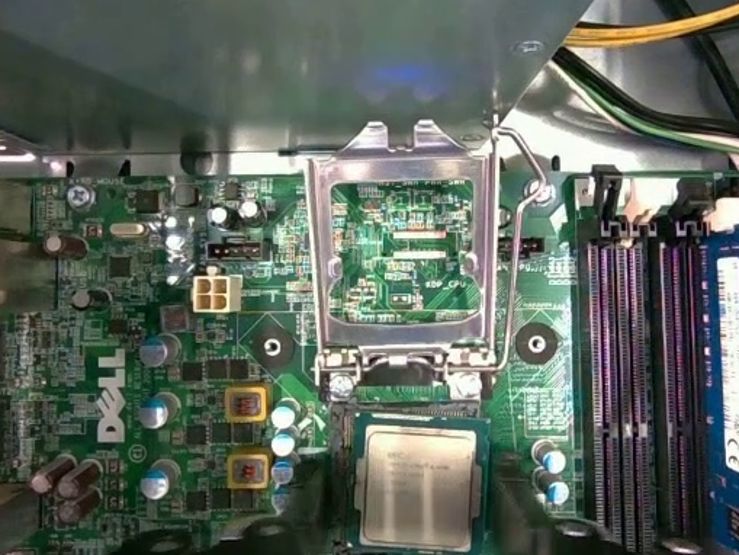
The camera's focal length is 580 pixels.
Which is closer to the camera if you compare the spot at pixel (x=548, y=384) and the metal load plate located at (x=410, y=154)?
The metal load plate located at (x=410, y=154).
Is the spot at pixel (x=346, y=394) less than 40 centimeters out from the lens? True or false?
True.
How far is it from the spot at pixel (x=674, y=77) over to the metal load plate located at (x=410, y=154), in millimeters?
About 99 millimeters.
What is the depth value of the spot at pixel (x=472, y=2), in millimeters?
About 84 millimeters.
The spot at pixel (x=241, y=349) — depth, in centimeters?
About 16.7 centimeters.
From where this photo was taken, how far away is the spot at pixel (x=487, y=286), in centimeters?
About 15.4 centimeters.
